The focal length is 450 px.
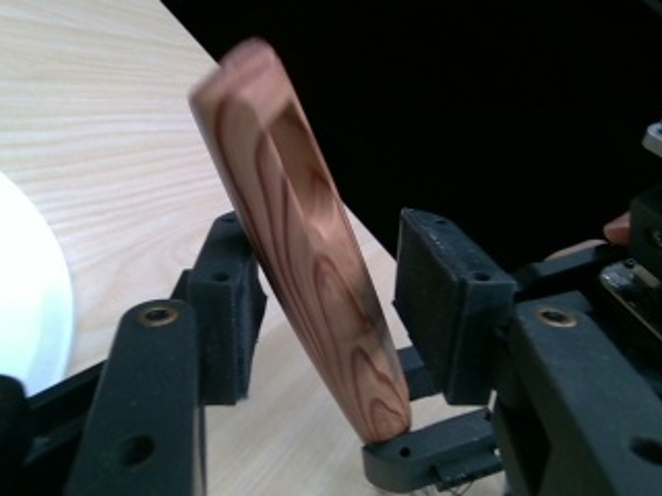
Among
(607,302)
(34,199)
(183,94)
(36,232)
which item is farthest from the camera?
(183,94)

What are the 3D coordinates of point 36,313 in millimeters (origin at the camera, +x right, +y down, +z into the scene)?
(-120, 27, 173)

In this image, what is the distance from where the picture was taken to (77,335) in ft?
0.626

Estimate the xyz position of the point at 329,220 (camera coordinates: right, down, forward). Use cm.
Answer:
(0.0, -0.6, 9.1)

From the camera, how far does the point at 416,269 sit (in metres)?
0.103

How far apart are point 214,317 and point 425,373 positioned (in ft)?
0.325

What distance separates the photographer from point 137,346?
64 mm

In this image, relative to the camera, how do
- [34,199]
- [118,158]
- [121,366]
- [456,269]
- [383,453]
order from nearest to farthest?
1. [121,366]
2. [456,269]
3. [383,453]
4. [34,199]
5. [118,158]

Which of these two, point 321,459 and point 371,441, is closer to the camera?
point 371,441

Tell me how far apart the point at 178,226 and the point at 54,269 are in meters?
0.095

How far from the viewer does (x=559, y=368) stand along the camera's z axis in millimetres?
64

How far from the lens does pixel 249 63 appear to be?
0.081 metres

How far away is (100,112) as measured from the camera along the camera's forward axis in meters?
0.297

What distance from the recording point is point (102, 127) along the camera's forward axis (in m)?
0.290

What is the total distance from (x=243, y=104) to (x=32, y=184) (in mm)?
205

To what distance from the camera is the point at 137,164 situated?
28.9 centimetres

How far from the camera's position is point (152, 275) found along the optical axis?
0.239 metres

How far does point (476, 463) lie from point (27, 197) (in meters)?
0.232

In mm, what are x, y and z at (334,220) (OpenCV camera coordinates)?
(0, -6, 92)

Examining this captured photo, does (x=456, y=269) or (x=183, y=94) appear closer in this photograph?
(x=456, y=269)

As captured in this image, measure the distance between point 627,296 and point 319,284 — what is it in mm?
115

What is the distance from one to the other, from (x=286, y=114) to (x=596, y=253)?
0.448 ft

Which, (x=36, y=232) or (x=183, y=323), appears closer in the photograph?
(x=183, y=323)
